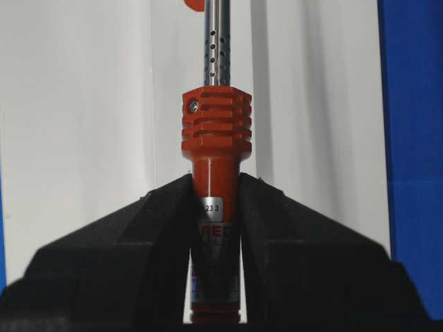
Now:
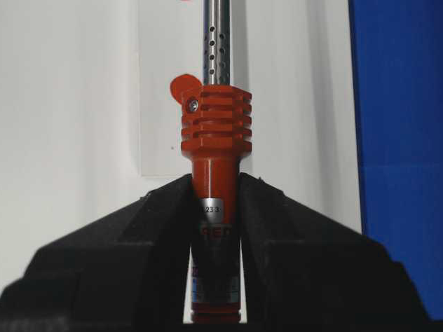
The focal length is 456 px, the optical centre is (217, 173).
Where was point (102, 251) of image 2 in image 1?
on the gripper
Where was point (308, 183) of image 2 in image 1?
[332, 197]
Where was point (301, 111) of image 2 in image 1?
[325, 120]
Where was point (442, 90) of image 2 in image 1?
out of view
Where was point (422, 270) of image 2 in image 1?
out of view
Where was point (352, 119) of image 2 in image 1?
[381, 127]
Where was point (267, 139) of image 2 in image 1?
[289, 151]
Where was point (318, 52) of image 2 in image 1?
[344, 55]
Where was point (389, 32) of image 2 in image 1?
[422, 30]
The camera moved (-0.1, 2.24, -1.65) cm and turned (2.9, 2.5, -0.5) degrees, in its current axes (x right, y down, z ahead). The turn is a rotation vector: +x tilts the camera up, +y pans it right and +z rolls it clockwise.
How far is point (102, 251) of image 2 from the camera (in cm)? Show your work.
Same point in image 1: it moves with the camera, so can't triangulate
Estimated depth ≈ 7.6 cm
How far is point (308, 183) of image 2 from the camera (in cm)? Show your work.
Same point in image 1: (332, 197)
Lens distortion: small
Corrected for the turn = (332, 197) rotated by (-2.9, -2.5, 0.5) degrees = (311, 221)
Disparity in y = 221 - 183 = 38 px
Pixels from centre = 221 - 173 = 48 px
Depth = (focal length * move down - pixels from centre * move ahead) / disparity = (456 * 2.24 - 48 * (-1.65)) / 38 = (1021.44 - (-79.2)) / 38 = 1100.64 / 38 = 29.0 cm
